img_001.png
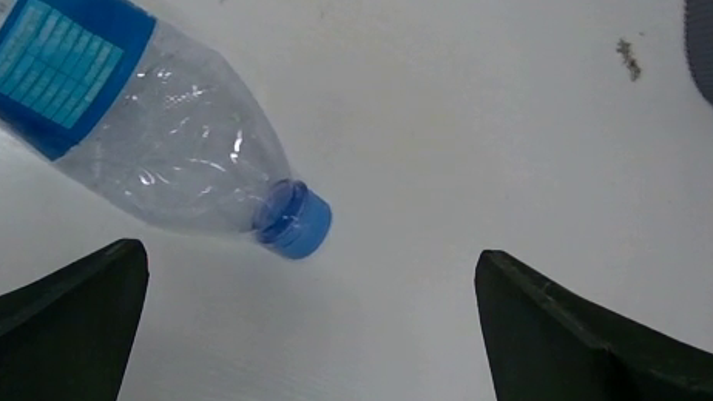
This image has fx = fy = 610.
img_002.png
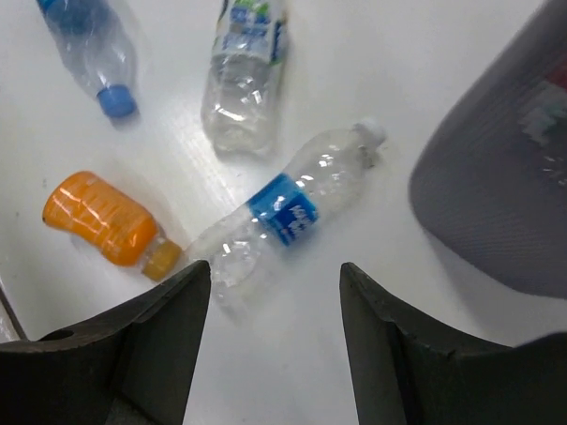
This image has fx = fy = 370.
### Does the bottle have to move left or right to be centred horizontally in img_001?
right

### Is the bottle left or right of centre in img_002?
left

